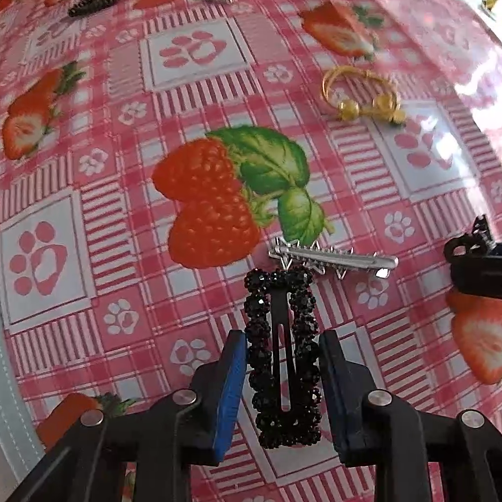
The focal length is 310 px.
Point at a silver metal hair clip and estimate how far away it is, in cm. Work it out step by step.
Position in the image: (317, 259)
Edge pixels: (269, 249), (390, 271)
Apparent size = sqrt((390 - 269)**2 + (271 - 249)**2) = 123 px
Real size ~ 6.5 cm
Distance from the camera = focal length * real size / apparent size = 310 * 6.5 / 123 = 16.4 cm
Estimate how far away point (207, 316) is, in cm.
14.6
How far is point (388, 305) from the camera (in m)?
0.157
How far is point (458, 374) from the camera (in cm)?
15.2
